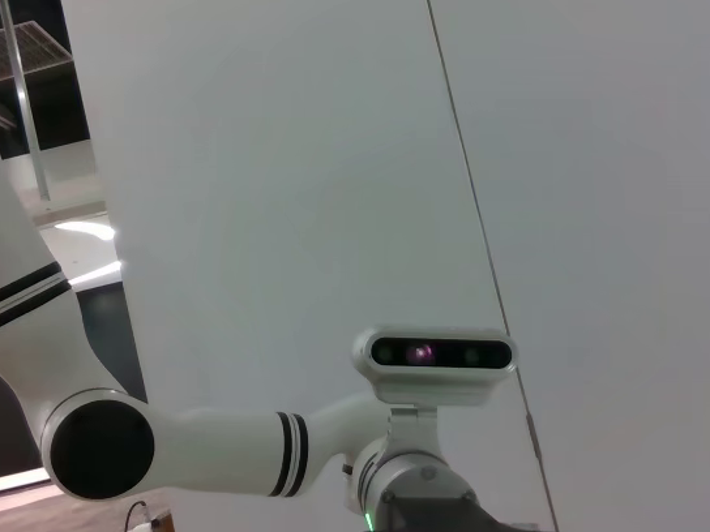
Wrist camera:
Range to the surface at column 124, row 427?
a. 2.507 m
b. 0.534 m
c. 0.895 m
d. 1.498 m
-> b
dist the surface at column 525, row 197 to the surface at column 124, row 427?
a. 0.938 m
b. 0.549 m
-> b
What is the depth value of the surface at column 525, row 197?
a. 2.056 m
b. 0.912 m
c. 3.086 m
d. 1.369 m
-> b
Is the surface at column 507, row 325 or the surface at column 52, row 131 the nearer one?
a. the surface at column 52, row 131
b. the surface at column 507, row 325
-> b
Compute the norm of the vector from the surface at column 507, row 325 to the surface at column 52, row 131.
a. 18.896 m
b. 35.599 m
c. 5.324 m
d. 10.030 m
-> c
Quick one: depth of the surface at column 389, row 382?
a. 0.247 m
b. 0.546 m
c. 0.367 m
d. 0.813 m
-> b
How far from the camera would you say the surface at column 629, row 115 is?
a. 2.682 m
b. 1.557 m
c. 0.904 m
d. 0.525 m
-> c
